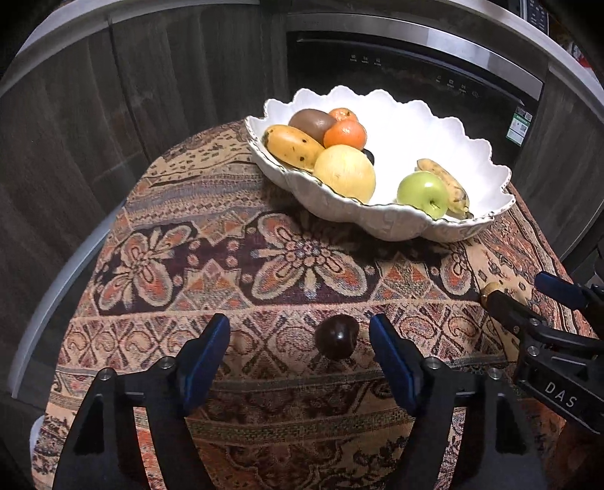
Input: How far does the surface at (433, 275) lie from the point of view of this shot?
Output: 169 mm.
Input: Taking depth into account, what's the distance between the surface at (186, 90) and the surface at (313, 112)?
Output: It's about 280 mm.
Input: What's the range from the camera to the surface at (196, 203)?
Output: About 221 mm from the camera.
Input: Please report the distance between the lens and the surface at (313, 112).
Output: Maybe 231 mm.
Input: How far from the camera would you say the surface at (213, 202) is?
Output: Around 223 mm.
